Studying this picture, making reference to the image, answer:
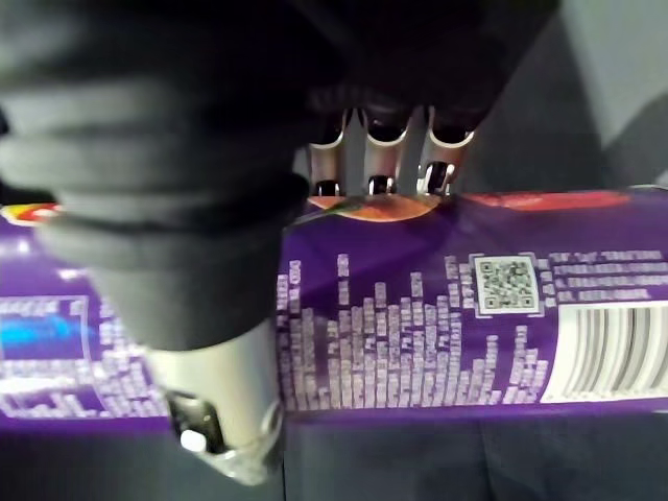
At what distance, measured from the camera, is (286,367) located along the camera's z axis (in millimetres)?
86

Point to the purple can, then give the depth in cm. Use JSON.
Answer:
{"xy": [469, 335], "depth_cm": 8.2}

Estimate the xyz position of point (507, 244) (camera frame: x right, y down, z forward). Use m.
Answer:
(0.052, -0.005, 0.089)

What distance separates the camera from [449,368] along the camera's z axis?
0.279 feet

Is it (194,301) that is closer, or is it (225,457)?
(194,301)

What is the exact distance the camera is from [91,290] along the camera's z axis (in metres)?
0.084

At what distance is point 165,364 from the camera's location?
6.4 centimetres

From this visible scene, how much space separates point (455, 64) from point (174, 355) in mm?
84

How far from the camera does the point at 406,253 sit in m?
0.088

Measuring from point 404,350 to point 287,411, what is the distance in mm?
38

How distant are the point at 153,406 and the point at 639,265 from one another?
0.467 feet

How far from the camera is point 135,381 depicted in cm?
8.6

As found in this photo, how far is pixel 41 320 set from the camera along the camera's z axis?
8.3 cm

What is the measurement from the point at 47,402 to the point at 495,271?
0.129m

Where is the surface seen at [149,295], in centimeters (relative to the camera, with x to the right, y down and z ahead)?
(-3.0, 0.6, 5.4)

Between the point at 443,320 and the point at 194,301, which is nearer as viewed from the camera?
the point at 194,301

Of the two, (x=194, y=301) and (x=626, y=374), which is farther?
(x=626, y=374)

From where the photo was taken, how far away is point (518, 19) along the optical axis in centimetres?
6.2
